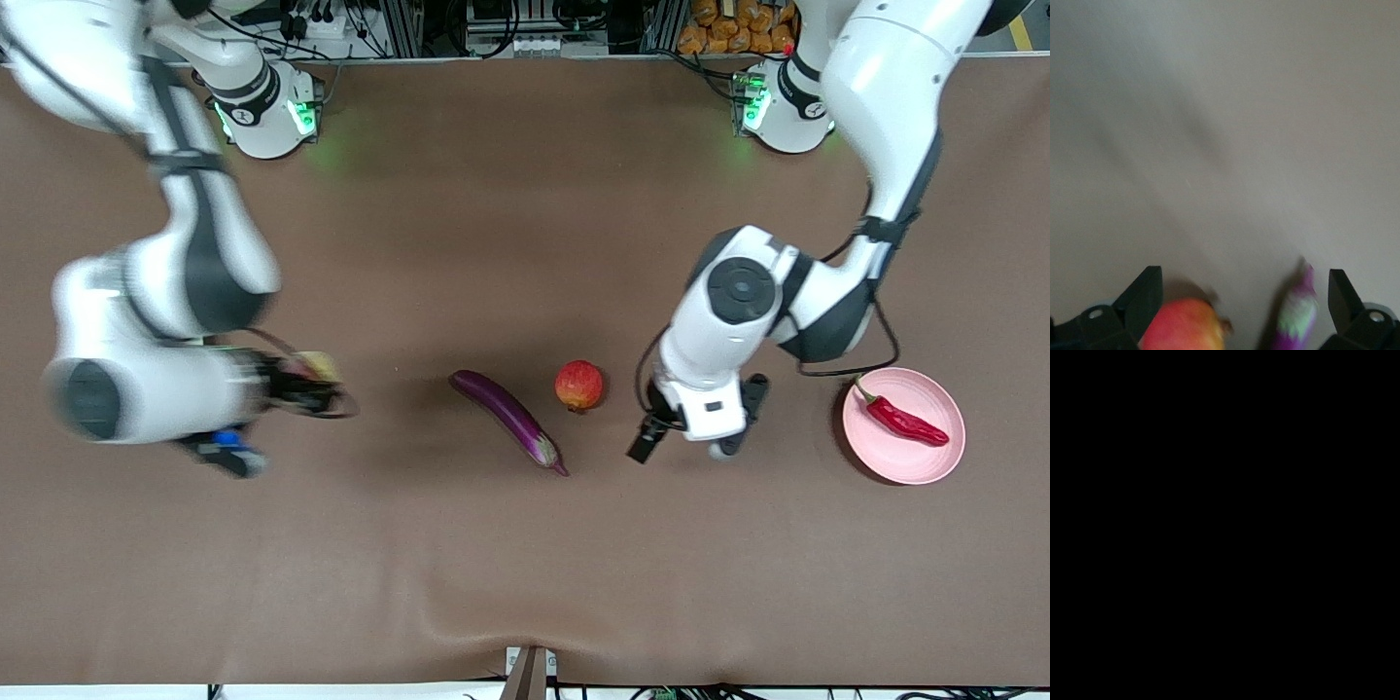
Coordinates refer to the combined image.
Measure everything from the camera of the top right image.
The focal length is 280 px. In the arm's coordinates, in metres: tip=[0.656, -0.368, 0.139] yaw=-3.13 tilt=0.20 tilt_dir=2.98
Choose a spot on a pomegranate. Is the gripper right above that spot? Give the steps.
Pomegranate: at (1185, 326)
Going straight down, the gripper lands at: (1228, 220)
Gap right in the picture ≈ -0.046 m
Gap up in the picture ≈ -0.081 m
Picture right, in the arm's axes = (cos(yaw), sin(yaw)) = (cos(-3.13), sin(-3.13)) = (-1.000, -0.012)
Picture up, in the arm's axes = (-sin(yaw), cos(yaw)) = (0.012, -1.000)
Move = gap right × picture right + gap up × picture up = -0.046 × (-1.000, -0.012) + (-0.081) × (0.012, -1.000) = (0.045, 0.082) m
Goal = tip + move = (0.656, -0.368) + (0.045, 0.082) = (0.701, -0.286) m
Length of the move = √(0.045² + 0.082²) = 0.094 m
Lined up (within 0.02 m)? 0.094 ≥ 0.02, so no
